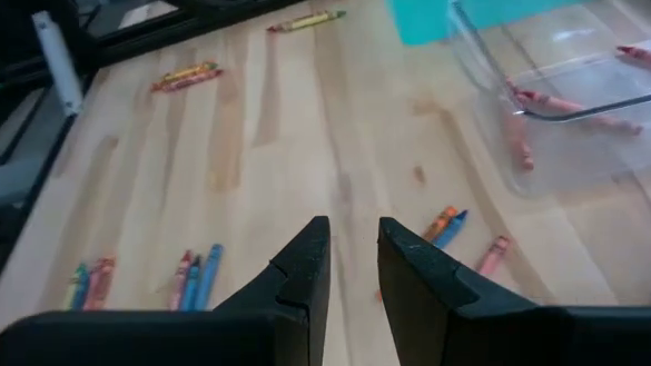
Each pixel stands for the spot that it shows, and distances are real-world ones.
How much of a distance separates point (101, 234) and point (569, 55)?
51.0cm

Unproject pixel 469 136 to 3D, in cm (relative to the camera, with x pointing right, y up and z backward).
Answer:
(13.0, 4.3, -32.6)

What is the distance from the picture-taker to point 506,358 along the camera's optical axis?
0.047 metres

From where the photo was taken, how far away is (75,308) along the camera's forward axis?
1.073 feet

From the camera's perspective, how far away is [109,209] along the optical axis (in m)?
0.397

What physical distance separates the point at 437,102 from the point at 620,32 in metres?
0.190

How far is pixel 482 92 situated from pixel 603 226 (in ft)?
0.525

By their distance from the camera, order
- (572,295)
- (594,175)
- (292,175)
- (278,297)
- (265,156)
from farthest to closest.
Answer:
(265,156) → (292,175) → (594,175) → (572,295) → (278,297)

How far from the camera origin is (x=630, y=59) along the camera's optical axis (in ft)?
1.070

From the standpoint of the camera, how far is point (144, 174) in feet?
1.366

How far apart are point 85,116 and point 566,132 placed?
605mm

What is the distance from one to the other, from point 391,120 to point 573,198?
16.9 centimetres

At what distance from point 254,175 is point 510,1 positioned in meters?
0.333

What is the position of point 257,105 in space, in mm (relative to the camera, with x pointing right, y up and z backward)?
(-82, 94, -434)

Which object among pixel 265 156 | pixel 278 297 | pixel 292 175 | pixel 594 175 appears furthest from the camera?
pixel 265 156

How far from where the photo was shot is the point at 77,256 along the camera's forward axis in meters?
0.369

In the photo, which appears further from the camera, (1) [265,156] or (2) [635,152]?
(1) [265,156]

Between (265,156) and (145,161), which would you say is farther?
(145,161)

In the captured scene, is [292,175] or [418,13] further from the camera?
[418,13]

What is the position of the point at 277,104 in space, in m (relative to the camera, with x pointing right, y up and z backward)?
(-0.057, 0.093, -0.424)

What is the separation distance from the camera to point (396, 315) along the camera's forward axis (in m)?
0.088

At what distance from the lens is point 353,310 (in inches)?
10.45

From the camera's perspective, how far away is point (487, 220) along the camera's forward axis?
0.277 metres
